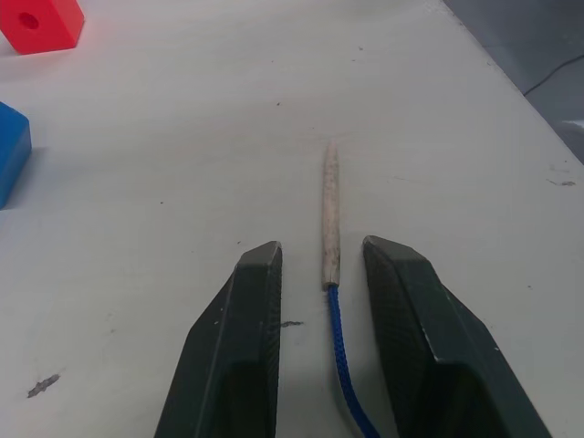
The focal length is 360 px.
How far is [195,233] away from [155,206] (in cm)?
1.9

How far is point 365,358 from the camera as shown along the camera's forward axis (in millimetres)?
86

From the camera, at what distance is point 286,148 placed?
128mm

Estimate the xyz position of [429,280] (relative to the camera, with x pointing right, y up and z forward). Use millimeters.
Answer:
(28, -13, 73)

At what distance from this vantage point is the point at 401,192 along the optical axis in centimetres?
11.3

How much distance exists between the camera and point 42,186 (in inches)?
4.95

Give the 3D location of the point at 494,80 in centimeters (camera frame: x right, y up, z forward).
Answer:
(8.2, 5.5, 14.4)

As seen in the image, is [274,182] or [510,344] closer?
[510,344]

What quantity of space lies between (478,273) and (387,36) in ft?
0.402

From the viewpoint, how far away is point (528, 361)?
8.3cm

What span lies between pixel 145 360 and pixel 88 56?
15.7cm

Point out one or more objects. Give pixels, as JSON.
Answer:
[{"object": "lace", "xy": [339, 342]}]

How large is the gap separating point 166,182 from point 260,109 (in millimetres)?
47

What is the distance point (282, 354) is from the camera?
8.7cm

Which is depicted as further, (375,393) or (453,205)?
(453,205)

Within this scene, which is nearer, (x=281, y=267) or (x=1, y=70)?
(x=281, y=267)

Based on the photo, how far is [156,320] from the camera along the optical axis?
0.094 meters

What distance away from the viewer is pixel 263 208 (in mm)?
113
